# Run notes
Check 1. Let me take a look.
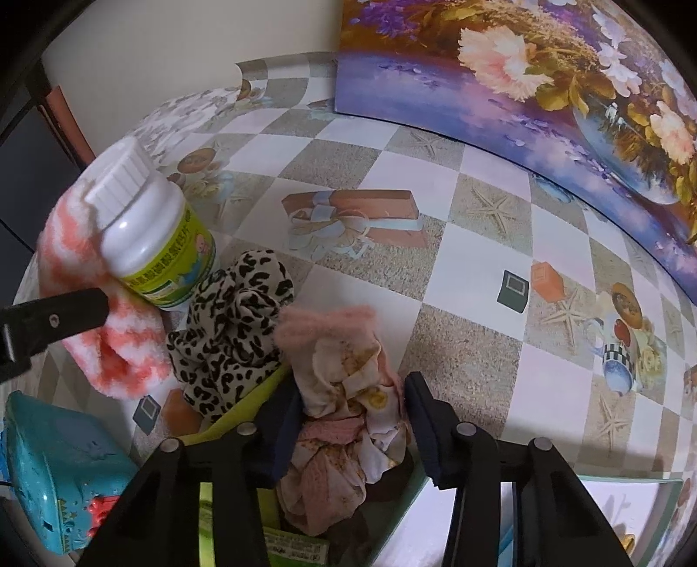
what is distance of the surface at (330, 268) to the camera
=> 0.153 metres.
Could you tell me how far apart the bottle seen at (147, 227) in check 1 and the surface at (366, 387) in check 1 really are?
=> 0.115 metres.
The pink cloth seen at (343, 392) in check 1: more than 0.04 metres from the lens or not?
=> Yes.
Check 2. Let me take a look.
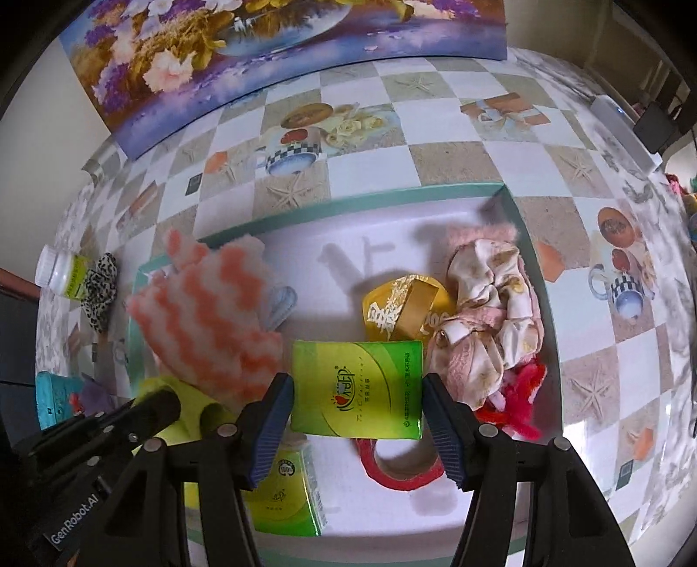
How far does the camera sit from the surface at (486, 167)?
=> 0.168 metres.
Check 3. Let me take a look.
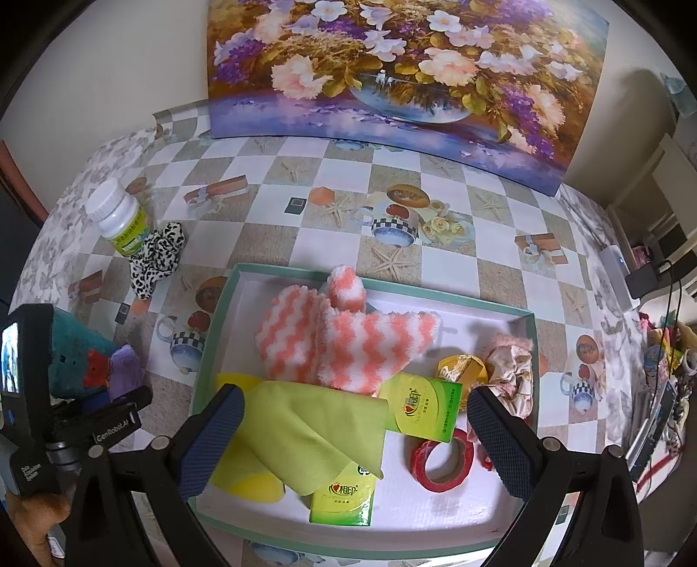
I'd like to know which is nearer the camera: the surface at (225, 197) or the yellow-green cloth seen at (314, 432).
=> The yellow-green cloth seen at (314, 432).
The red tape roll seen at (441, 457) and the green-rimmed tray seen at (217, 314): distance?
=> 0.227 metres.
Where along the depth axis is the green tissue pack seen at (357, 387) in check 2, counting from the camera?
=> 0.114 metres.
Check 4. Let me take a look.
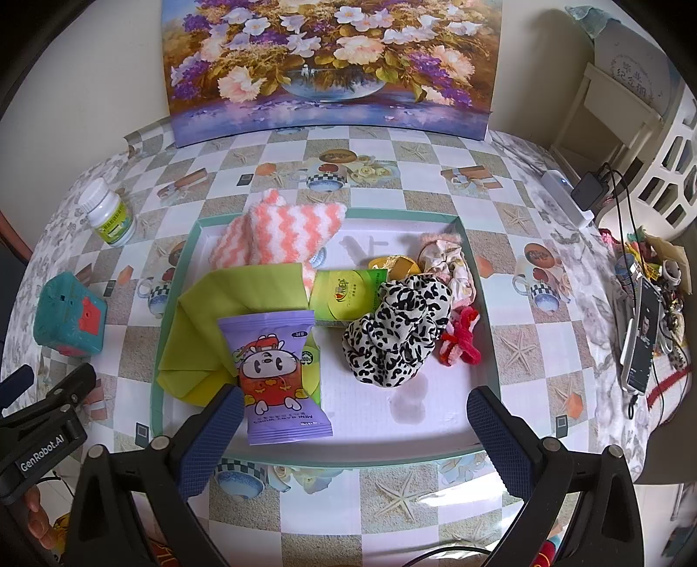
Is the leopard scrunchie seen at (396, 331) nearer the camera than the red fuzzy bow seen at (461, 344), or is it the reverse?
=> The leopard scrunchie.
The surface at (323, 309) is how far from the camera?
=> 0.212 metres.
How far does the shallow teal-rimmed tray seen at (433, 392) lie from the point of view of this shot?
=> 0.212 metres.
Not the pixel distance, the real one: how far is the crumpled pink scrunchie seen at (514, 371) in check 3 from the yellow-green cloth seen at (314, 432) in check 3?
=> 0.170 metres.
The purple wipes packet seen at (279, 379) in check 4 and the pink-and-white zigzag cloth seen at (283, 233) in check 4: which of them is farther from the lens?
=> The pink-and-white zigzag cloth.
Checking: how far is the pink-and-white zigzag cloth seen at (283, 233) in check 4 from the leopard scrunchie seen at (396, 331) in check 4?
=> 0.102 metres.
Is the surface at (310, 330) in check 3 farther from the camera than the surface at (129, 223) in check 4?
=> No.
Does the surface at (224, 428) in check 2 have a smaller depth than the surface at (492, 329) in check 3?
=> Yes.
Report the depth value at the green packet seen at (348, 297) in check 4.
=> 0.210 metres.
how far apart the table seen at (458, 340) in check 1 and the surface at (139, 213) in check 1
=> 0.165 metres.
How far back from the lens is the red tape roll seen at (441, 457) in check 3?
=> 0.195 metres.
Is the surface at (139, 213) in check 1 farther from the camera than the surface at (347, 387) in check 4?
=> No.
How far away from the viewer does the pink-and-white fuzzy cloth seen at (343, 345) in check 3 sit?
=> 0.144 metres.
